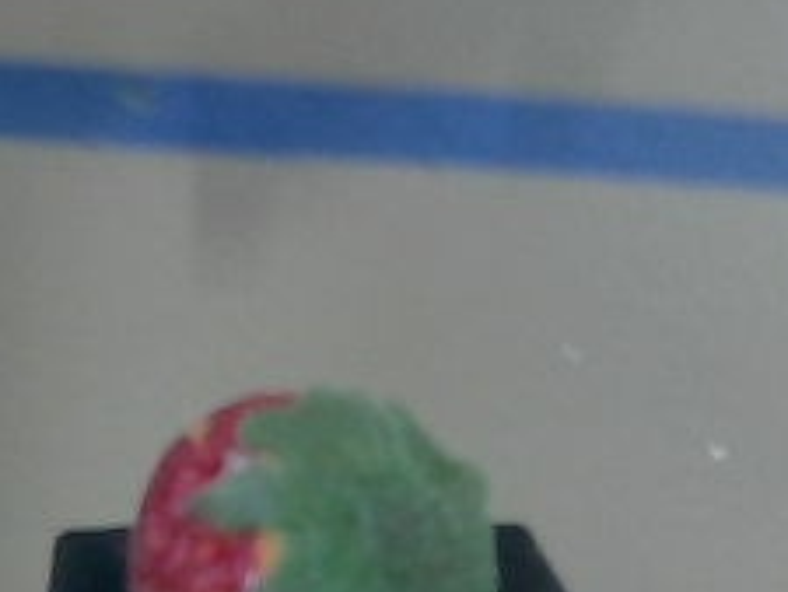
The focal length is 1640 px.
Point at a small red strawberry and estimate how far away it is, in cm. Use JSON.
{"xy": [313, 548], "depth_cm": 12.4}
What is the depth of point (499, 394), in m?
0.219
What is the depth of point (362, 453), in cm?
13.0
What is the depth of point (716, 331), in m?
0.221
